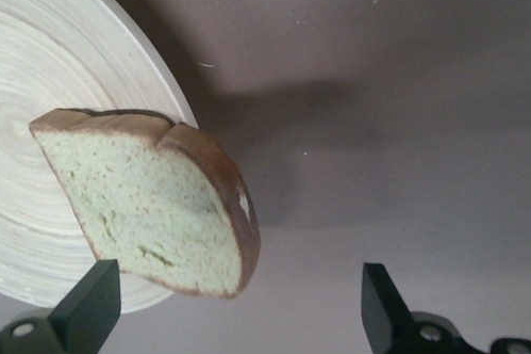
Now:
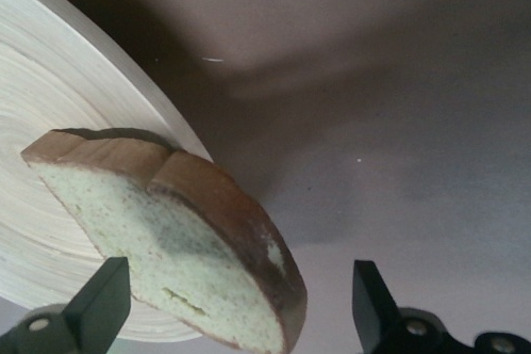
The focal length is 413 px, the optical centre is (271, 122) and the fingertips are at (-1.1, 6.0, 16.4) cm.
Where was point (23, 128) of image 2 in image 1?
[29, 105]
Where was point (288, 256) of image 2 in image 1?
[252, 207]
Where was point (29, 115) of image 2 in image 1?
[38, 94]
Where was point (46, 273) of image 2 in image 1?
[7, 249]
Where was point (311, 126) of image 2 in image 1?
[272, 124]
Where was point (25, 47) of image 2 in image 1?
[60, 36]
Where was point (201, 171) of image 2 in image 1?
[199, 136]
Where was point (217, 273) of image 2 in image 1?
[197, 218]
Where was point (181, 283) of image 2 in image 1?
[160, 235]
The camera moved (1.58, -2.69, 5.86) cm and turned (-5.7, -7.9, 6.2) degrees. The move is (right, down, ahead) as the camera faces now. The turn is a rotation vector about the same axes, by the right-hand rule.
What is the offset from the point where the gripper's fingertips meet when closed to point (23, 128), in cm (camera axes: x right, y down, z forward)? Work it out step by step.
In image 1: (29, 105)
Lens distortion: small
Corrected for the turn = (29, 105) rotated by (5.7, 7.9, -6.2) degrees = (96, 88)
Shift in x = 96 - 23 = 73 px
Pixels from centre = 96 - 271 = -175 px
Depth = (focal length * move right - pixels from centre * move ahead) / shift = (413 * 1.58 - (-175) * 5.86) / 73 = (652.54 - (-1025.5)) / 73 = 1678.04 / 73 = 23.0 cm
Right of the camera ~ -14.0 cm
Down from the camera ~ 0.4 cm
From the fingertips = (right, down, depth) - fingertips = (-14.0, 0.4, 23.0) - (-1.1, 6.0, 16.4) = (-12.9, -5.6, 6.6) cm
Is that point where the fingertips would close? no
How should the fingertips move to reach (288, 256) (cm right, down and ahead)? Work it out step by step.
In image 1: (252, 207)
Lens distortion: small
Corrected for the turn = (252, 207) rotated by (5.7, 7.9, -6.2) degrees = (316, 164)
Shift in y = 164 - 256 = -92 px
Pixels from centre = 164 - 122 = 42 px
Depth = (focal length * move down - pixels from centre * move ahead) / shift = (413 * (-2.69) - 42 * 5.86) / (-92) = (-1110.97 - 246.12) / (-92) = -1357.09 / (-92) = 14.8 cm
Right of the camera = (x - centre x) * depth / focal length = (288 - 271) * 14.8 / 413 = 0.6 cm
Down from the camera = (y - centre y) * depth / focal length = (256 - 122) * 14.8 / 413 = 4.8 cm
From the fingertips = (right, down, depth) - fingertips = (0.6, 4.8, 14.8) - (-1.1, 6.0, 16.4) = (1.7, -1.2, -1.6) cm
Is that point where the fingertips would close? maybe
